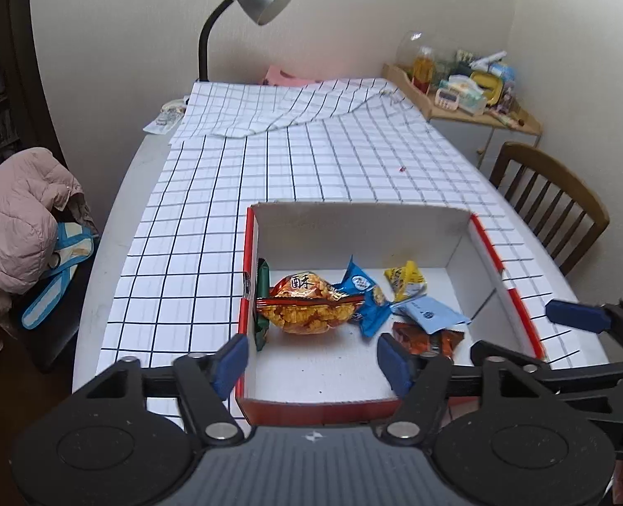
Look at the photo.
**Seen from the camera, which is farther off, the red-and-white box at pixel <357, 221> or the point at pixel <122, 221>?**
point at pixel <122, 221>

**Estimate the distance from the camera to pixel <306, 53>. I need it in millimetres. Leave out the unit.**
912

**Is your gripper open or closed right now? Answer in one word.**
Open

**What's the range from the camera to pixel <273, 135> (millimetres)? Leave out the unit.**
681

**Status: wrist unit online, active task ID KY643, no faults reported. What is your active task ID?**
My active task ID is KY643.

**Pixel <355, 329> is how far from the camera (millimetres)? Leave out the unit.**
355

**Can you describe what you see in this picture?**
An open box holding several wrapped snacks sits on a table with a checked cloth, with a lamp, a wooden chair and a cluttered cabinet around it.

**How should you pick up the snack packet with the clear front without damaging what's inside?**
Grip it gently by one end.

